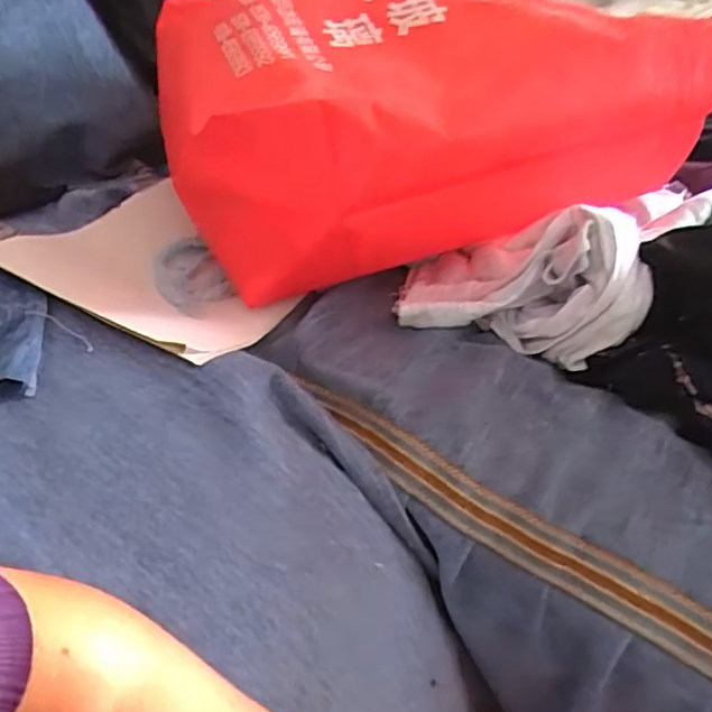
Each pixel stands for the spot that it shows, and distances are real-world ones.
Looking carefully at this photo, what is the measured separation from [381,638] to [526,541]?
0.097 meters

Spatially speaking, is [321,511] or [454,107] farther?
[454,107]

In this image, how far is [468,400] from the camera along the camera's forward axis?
0.439 m

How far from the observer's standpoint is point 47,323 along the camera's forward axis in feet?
1.437

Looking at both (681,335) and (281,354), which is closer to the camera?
(681,335)

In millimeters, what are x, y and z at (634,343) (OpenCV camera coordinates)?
(182, -8, 447)

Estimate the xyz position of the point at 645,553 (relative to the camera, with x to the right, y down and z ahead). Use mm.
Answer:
(156, 106, 369)

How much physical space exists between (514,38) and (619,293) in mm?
205

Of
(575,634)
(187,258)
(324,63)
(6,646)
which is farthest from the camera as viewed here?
(187,258)

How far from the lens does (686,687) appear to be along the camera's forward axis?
34.8 centimetres

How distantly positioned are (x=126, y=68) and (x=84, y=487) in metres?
0.476

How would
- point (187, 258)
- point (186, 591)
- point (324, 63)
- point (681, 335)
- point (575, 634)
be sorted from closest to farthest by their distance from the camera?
point (186, 591) → point (575, 634) → point (681, 335) → point (324, 63) → point (187, 258)

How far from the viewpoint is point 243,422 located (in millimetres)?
398

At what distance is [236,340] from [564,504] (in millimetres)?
232

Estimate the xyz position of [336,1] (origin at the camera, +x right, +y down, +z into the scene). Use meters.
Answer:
(-0.018, -0.327, 0.626)

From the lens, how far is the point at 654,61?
0.456 m

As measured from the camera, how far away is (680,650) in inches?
13.69

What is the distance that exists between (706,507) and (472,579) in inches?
5.32

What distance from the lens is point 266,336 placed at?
498mm

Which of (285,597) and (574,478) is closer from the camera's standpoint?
(285,597)

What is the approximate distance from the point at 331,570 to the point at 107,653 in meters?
0.153

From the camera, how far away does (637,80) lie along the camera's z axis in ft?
1.497

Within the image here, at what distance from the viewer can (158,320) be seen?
1.498 ft
